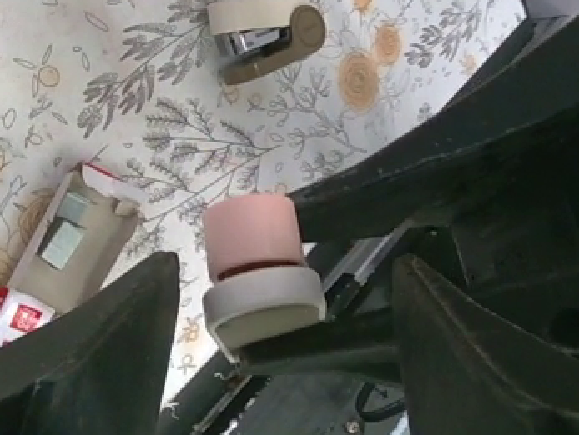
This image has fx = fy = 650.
whats closer to the camera the surface at (339, 390) or the surface at (439, 182)
the surface at (439, 182)
Out of the surface at (382, 110) and the surface at (146, 184), which one is the farther away?
the surface at (382, 110)
If you measured straight from the surface at (536, 200) to the surface at (382, 110) with a ruler, what would you get, in centimeters?
approx. 27.4 centimetres
Which is nearest the camera out of the surface at (536, 200) and the surface at (436, 29)?
the surface at (536, 200)
If I'm looking through this camera, how far away is the surface at (319, 100), in centimeters?
approx. 39.7 centimetres
